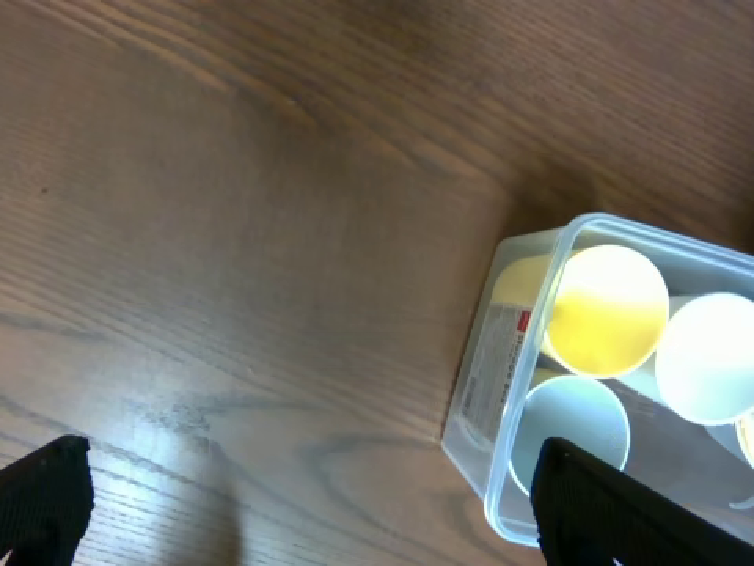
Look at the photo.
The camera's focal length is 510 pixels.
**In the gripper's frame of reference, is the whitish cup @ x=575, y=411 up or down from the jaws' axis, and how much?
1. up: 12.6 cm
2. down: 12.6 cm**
2

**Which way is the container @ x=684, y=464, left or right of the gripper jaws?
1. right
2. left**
1

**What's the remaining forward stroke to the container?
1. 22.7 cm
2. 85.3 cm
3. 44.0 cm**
1

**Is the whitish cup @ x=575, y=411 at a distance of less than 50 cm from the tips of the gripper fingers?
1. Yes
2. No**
1

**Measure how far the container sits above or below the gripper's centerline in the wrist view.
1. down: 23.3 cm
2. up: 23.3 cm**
1

